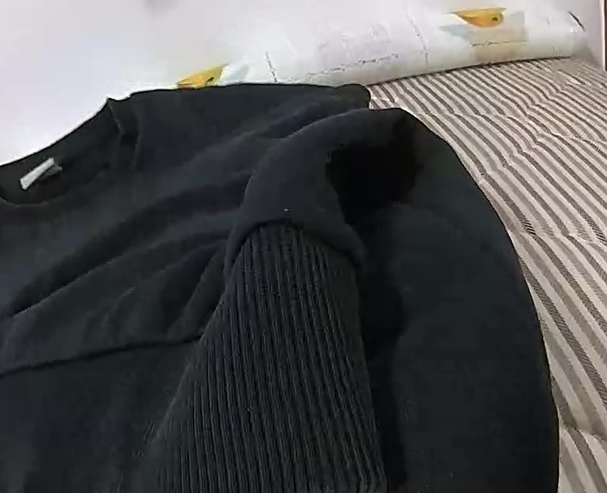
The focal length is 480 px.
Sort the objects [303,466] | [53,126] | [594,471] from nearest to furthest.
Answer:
1. [303,466]
2. [594,471]
3. [53,126]

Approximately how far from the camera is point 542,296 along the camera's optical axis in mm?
183

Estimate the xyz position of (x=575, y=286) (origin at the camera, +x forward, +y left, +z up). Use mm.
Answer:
(182, -116, -12)

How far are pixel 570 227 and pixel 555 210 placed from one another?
1.6 centimetres

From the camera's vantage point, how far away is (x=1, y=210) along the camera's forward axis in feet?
1.05

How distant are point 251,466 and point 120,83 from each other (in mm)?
420

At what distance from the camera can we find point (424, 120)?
0.32 metres

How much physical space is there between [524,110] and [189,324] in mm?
275

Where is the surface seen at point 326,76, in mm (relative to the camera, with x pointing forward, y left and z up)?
(386, -17, 144)

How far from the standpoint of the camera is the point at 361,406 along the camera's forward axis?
0.269 ft

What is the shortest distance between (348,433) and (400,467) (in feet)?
0.05

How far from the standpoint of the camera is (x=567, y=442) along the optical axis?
13.3cm

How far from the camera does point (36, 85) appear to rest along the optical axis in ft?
1.29

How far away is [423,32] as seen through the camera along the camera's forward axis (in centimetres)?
38.3

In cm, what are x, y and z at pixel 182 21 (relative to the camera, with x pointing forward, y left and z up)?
(39.0, 10.6, 20.7)

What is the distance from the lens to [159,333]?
174mm

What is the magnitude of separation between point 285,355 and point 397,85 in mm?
346

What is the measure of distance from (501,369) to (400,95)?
30.8cm

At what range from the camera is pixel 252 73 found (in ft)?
1.27

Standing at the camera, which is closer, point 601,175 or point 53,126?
point 601,175

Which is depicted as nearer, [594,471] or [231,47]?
[594,471]

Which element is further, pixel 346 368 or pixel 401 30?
pixel 401 30

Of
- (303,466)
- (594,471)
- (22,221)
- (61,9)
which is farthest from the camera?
(61,9)
